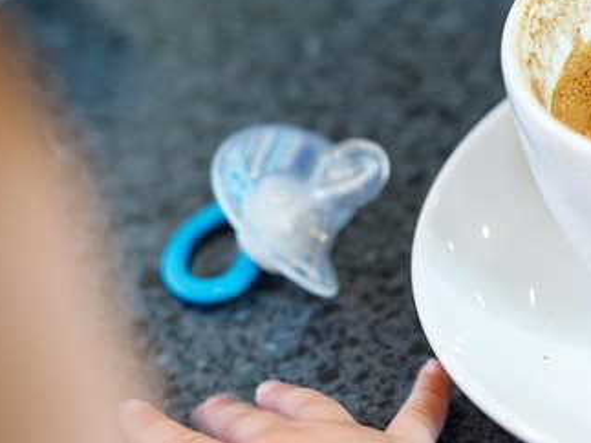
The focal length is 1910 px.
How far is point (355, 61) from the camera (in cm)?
52.4
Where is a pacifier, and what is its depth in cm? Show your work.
Position in the image: (275, 211)
Edges: (165, 286), (374, 143)
Span in the image = sqrt((374 - 165)^2 + (286 - 143)^2) = 253 px
Actual span: about 5.9 cm
Depth = focal length * actual span / span in the image = 1910 * 5.9 / 253 = 44.5 cm
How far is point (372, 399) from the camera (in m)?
0.398
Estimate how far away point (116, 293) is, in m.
0.453
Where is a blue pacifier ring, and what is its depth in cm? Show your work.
Position in the image: (185, 255)
Edges: (182, 226), (225, 301)
Span in the image = sqrt((225 - 182)^2 + (301 - 226)^2) = 86 px
Actual span: about 2.0 cm
Depth = focal length * actual span / span in the image = 1910 * 2.0 / 86 = 44.4 cm
